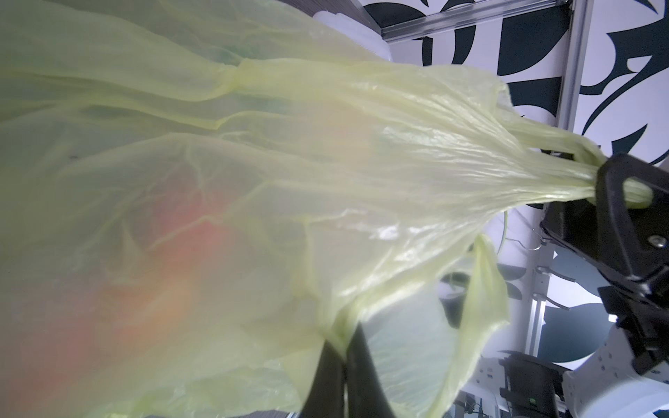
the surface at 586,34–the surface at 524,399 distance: 0.720 m
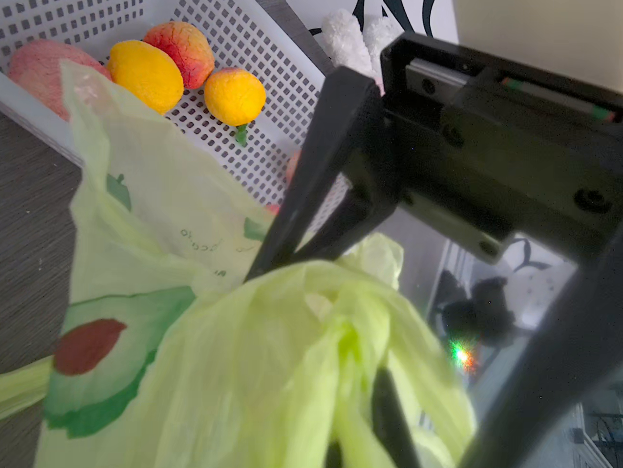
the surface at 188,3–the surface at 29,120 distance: 0.249 m
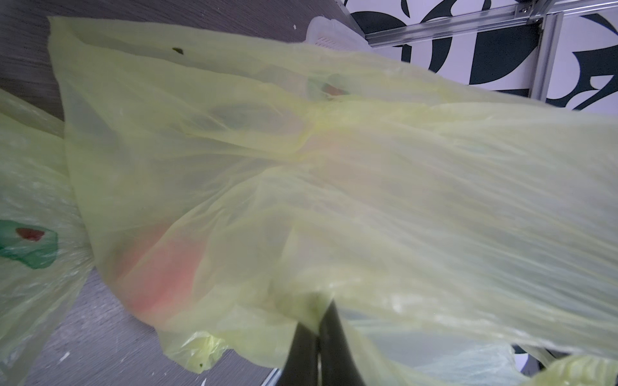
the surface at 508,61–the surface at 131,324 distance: 0.911 m
